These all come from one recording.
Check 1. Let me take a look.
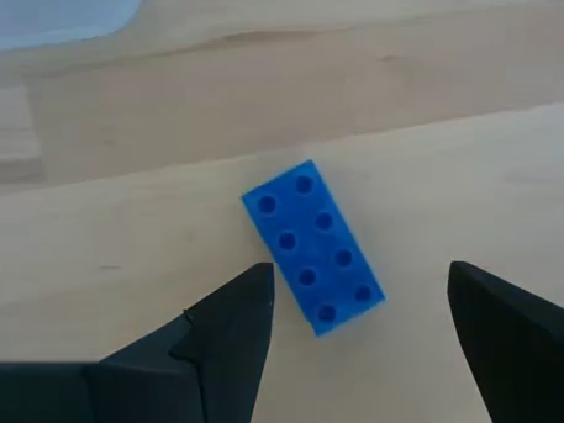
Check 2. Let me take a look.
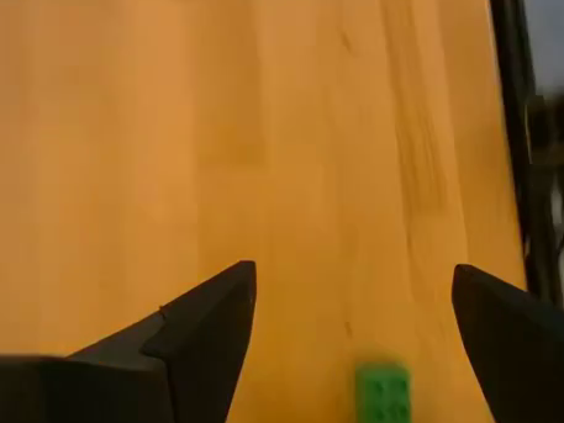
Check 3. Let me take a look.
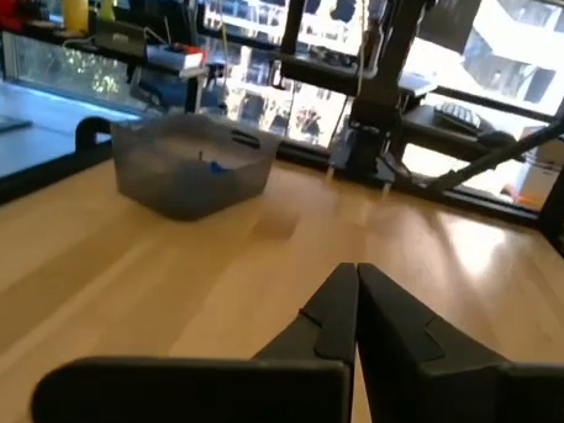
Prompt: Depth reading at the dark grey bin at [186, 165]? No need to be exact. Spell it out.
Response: forty-seven centimetres

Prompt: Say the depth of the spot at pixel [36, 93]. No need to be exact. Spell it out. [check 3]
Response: four hundred thirteen centimetres

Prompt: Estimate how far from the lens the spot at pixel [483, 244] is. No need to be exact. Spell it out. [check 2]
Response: thirty-one centimetres

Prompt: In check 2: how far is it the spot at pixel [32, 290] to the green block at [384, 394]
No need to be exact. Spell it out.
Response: twenty-three centimetres

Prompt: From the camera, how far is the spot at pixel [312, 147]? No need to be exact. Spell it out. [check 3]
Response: eighty-five centimetres

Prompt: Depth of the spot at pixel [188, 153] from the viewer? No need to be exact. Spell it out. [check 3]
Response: sixty-five centimetres

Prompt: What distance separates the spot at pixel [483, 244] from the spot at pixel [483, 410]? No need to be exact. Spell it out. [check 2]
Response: thirteen centimetres

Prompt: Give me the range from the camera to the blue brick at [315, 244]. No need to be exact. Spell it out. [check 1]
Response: sixteen centimetres

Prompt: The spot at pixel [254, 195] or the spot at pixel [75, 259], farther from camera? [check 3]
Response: the spot at pixel [254, 195]

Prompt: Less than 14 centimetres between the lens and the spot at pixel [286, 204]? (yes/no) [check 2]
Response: no

